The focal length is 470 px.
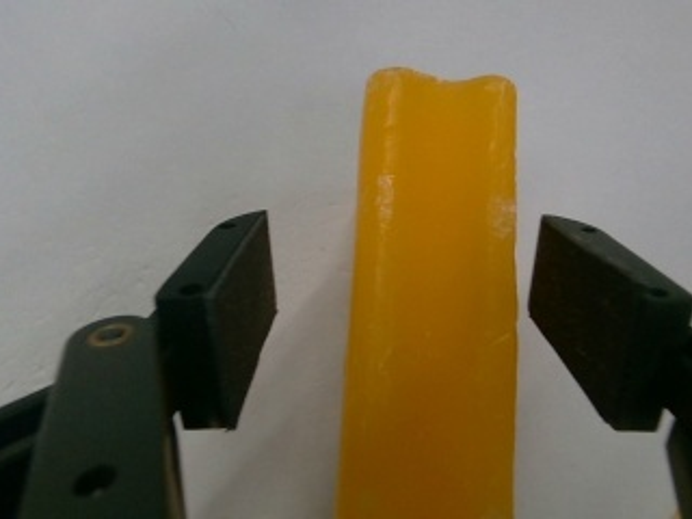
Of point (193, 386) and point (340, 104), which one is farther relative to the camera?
point (340, 104)

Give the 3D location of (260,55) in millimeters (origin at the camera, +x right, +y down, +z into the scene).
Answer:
(-29, -70, 163)

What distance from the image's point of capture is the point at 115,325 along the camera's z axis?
7.8cm

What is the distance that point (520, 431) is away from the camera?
0.450 ft

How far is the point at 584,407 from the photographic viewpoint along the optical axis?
0.139 m

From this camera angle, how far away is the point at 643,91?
0.160 m

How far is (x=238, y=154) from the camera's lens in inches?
6.13

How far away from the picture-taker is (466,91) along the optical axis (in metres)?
0.088

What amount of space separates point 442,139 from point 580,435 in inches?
4.12

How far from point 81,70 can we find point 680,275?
0.693 feet

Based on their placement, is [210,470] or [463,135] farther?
[210,470]

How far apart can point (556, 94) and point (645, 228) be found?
5.5 centimetres

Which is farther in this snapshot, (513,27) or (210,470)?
(513,27)

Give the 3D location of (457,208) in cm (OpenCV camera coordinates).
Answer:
(2.0, -0.9, 8.5)

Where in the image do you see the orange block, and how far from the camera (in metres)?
(429, 314), 0.084 metres

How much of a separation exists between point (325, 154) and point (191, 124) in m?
0.045

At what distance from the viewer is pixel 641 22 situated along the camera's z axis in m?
0.165

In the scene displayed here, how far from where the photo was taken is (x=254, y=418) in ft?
0.455
